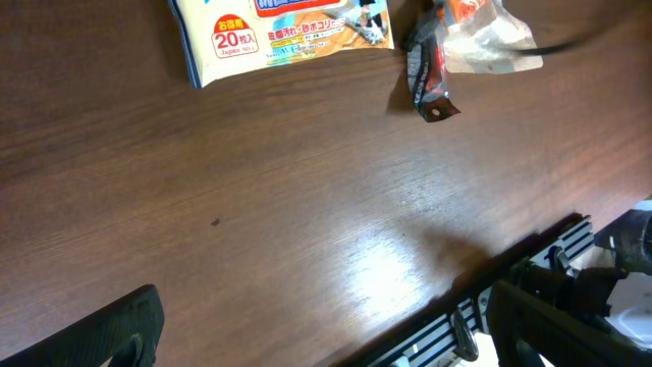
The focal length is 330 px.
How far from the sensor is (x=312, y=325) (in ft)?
1.250

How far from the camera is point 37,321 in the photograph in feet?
0.888

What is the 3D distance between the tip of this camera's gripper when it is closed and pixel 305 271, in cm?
28.4

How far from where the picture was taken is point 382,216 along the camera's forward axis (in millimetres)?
410

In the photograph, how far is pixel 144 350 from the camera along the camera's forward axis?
86mm

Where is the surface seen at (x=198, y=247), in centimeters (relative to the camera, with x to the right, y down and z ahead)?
(-12.4, 6.1, 32.0)

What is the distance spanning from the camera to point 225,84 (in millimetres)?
317

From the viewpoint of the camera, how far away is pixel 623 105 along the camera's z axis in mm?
627

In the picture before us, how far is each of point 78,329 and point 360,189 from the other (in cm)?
33.8

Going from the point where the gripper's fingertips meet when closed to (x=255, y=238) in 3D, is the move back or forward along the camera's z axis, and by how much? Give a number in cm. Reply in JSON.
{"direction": "forward", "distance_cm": 24.8}

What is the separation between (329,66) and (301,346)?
0.316 meters

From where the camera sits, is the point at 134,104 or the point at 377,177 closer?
the point at 134,104

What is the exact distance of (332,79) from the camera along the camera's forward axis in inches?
14.36

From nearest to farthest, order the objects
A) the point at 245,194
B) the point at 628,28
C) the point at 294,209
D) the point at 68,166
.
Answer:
the point at 68,166 → the point at 245,194 → the point at 294,209 → the point at 628,28

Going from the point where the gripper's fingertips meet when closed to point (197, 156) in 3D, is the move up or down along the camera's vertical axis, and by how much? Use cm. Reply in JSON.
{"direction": "up", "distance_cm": 6.0}

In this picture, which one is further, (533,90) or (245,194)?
(533,90)

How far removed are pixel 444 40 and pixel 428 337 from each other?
377 millimetres

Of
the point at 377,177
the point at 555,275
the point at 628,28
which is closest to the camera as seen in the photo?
the point at 377,177

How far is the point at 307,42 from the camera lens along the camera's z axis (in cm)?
32.2

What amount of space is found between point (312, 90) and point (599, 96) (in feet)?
1.841

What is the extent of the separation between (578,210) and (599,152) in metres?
0.118

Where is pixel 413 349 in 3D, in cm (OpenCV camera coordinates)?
(11.3, 21.5, 42.9)

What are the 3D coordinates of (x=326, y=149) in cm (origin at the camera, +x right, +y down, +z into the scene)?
(0.0, -3.8, 36.9)

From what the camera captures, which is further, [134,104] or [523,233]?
[523,233]

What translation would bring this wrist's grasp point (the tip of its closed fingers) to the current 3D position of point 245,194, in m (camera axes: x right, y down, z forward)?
(-0.081, -0.023, 0.239)

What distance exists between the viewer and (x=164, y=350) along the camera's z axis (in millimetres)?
315

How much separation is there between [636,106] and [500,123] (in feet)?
1.292
